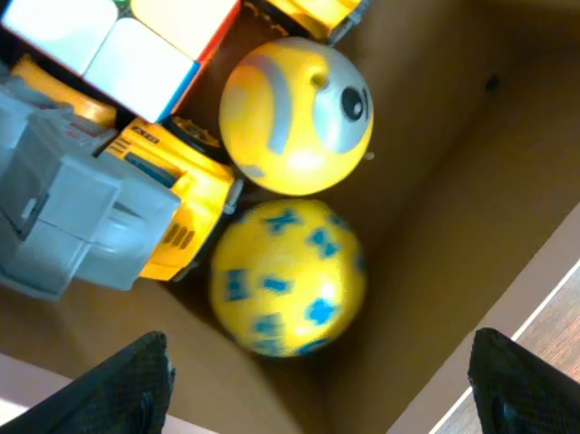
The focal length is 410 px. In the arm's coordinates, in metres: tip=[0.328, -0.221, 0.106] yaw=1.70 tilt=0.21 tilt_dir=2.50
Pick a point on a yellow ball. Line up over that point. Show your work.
Yellow ball: pixel (288, 270)
Spot straight below the gripper: (298, 248)
Error right in the image ≈ -0.004 m
Error up in the image ≈ -0.008 m
Image right, in the arm's axes = (cos(yaw), sin(yaw)) = (cos(1.70), sin(1.70)) = (-0.129, 0.992)
Image up, in the arm's axes = (-sin(yaw), cos(yaw)) = (-0.992, -0.129)
Move = error right × image right + error up × image up = -0.004 × (-0.129, 0.992) + (-0.008) × (-0.992, -0.129) = (0.008, -0.003) m
New position = tip + move = (0.328, -0.221) + (0.008, -0.003) = (0.336, -0.224) m
Length of the move = √(0.008² + (-0.003)²) = 0.009 m
Lined up before moving (within 0.02 m)? 0.009 < 0.02, so yes
